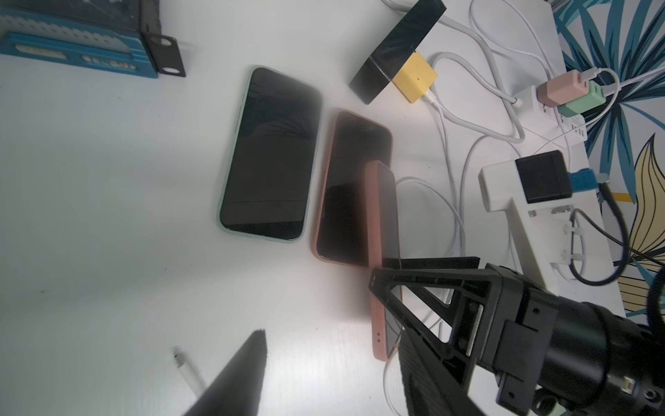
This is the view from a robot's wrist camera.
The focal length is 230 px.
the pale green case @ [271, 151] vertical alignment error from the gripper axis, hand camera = Up by 3.5 cm.
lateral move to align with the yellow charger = Right by 9.9 cm.
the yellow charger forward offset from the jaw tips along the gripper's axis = 24.6 cm.
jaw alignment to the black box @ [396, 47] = Right by 6.5 cm and up by 11.6 cm.
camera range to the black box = 23.6 cm.
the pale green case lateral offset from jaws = Left by 5.4 cm.
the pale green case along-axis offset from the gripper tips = 14.5 cm.
